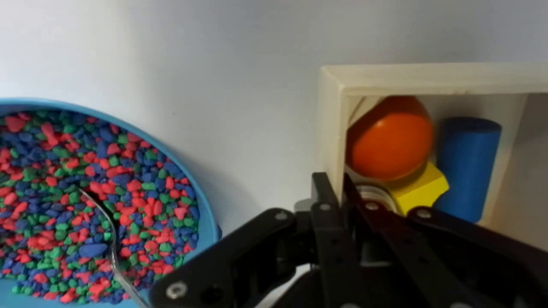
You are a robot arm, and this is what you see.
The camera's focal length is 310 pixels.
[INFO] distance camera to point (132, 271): 23.3 cm
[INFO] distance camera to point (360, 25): 22.0 cm
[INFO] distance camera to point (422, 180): 19.6 cm
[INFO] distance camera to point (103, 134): 18.5 cm
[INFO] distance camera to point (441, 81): 13.2 cm
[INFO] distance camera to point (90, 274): 23.0 cm
